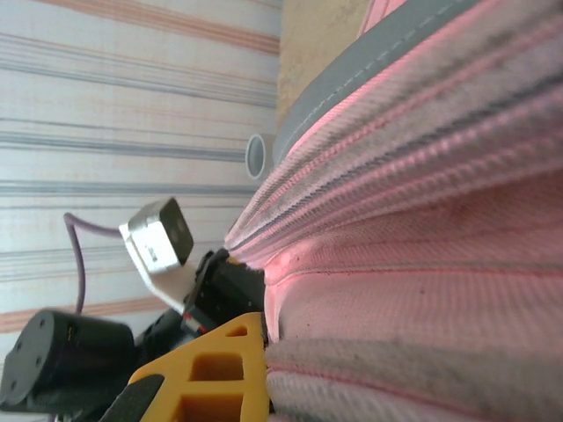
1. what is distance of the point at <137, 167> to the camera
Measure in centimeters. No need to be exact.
62 centimeters.
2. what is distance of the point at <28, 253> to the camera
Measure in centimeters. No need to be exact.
57 centimeters.
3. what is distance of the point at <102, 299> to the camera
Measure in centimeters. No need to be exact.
64 centimeters.
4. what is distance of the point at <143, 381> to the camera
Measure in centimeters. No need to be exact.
6 centimeters.
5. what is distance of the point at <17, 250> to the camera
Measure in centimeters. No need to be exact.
56 centimeters.
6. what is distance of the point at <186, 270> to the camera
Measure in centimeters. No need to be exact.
26 centimeters.
